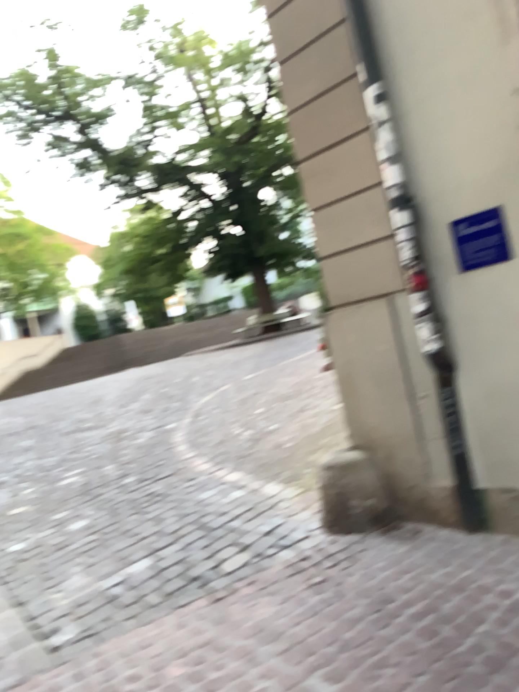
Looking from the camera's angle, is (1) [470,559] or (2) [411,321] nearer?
(1) [470,559]

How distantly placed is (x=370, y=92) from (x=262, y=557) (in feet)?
9.02

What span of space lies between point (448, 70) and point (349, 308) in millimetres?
1427

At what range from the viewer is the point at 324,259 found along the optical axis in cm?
368

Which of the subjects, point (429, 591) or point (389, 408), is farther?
point (389, 408)

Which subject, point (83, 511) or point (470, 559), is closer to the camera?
point (470, 559)

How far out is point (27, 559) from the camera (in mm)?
4020

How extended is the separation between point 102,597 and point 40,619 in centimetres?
34

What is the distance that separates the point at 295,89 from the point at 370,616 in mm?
3046

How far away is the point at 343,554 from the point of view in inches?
126

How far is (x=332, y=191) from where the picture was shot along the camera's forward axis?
3543mm

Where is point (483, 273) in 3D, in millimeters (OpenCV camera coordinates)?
(1176, -374, 2984)

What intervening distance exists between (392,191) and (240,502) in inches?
99.5

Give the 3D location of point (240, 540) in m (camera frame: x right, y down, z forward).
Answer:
(-0.13, 1.27, 3.67)

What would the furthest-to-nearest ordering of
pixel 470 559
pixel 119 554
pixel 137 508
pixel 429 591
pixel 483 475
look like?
1. pixel 137 508
2. pixel 119 554
3. pixel 483 475
4. pixel 470 559
5. pixel 429 591

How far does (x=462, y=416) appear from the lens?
125 inches

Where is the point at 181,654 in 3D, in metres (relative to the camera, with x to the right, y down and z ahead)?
(-0.36, 1.40, 2.55)

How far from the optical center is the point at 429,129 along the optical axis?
3053 mm

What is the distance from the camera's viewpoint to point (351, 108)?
337 cm

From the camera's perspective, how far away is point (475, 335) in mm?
3062

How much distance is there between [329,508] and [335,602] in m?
0.84

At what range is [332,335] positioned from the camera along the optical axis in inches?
146

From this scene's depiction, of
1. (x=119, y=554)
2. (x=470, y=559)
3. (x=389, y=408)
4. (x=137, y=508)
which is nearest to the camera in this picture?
(x=470, y=559)
